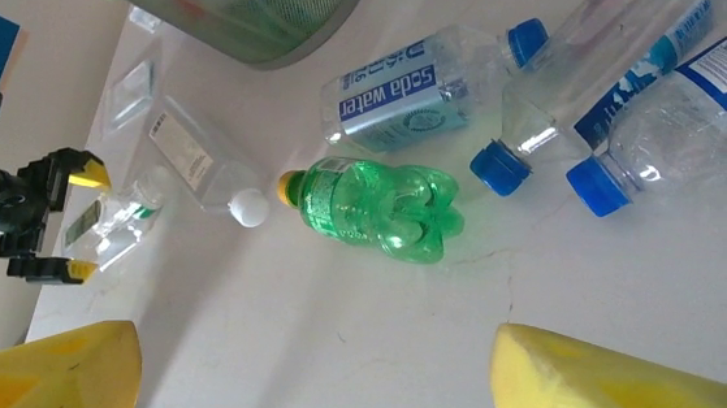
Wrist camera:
If the column index for the yellow cap at (x=286, y=178) were accidentally copied from the labelled bottle at (x=419, y=92), would it be too small or too large, with columns numbered left to right?
Options: too small | too large
-> too large
If the gripper slid straight sideways into the labelled bottle at (x=419, y=92), which side of the labelled bottle at (x=419, y=92), as the camera sees it, would not take the hit, left or right?
Options: right | left
-> right
